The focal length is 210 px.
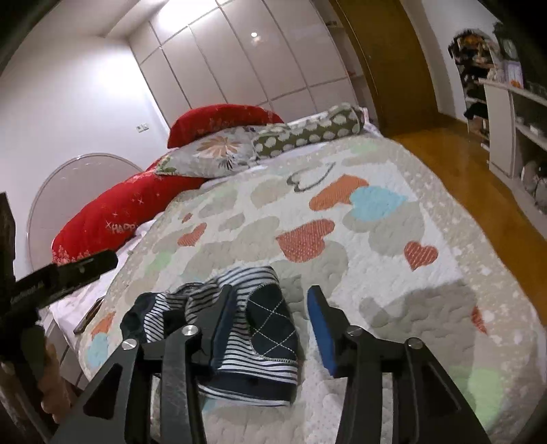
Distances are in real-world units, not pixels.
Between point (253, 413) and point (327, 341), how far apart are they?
14.1 cm

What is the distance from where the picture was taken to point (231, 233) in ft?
1.373

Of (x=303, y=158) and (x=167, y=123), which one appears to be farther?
(x=167, y=123)

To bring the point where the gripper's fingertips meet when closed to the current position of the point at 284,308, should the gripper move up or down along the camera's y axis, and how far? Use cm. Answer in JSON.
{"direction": "down", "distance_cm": 3.5}

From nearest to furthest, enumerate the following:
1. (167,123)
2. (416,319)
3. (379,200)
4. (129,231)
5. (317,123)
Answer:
1. (416,319)
2. (379,200)
3. (317,123)
4. (129,231)
5. (167,123)

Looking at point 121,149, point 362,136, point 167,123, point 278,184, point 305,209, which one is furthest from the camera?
point 167,123

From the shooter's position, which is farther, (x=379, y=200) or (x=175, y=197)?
(x=175, y=197)

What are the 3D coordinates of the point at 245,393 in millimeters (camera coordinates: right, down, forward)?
(-21, 134, 140)

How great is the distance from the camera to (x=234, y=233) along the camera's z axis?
41.4cm

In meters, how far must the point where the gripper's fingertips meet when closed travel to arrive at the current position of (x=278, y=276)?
0.148

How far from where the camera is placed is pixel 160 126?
2050 millimetres

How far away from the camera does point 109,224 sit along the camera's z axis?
2.270ft

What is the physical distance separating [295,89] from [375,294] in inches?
83.82

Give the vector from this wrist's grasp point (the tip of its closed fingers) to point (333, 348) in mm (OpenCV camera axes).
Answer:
(23, 7, -59)

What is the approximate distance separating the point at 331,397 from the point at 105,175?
6.731 ft

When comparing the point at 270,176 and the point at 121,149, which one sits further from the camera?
the point at 121,149

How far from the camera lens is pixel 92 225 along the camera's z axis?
661 millimetres

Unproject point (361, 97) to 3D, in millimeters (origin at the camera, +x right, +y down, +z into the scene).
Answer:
(1111, -1690, 1988)

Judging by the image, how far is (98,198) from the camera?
729mm

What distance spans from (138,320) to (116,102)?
2454mm

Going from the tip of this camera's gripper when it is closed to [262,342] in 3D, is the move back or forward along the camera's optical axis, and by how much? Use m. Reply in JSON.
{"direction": "forward", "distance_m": 0.053}

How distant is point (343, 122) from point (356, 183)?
0.369 metres

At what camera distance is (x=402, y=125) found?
200.7cm

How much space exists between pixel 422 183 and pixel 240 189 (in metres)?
0.452

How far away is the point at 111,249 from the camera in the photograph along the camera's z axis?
0.730 m

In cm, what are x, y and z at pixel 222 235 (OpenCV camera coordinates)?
(-9.9, -0.1, 43.0)

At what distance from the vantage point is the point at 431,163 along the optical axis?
1.201 meters
